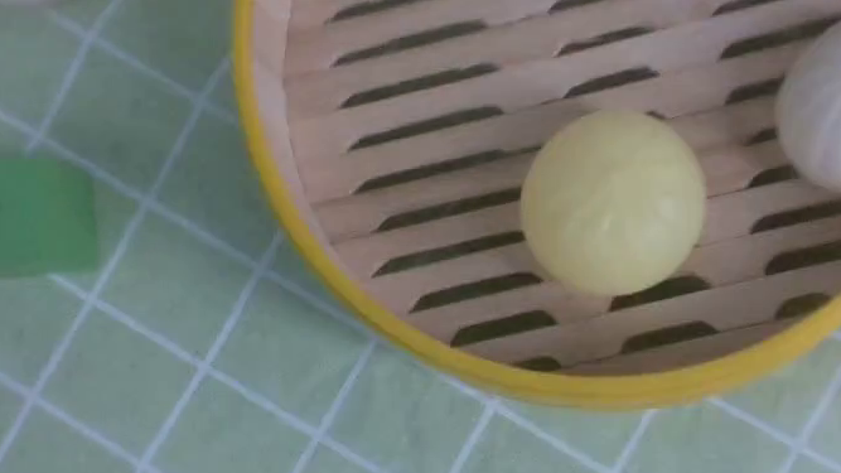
One person says the green cube seen at (13,201) is left of the yellow bun seen at (613,194) in the camera view; another says right. Which word did the correct person use: right or left?
Answer:
Left.
If the yellow bun seen at (613,194) shifted slightly left in the frame, would the horizontal distance between the yellow bun seen at (613,194) and the green cube seen at (13,201) shrink?
Answer:
Yes.
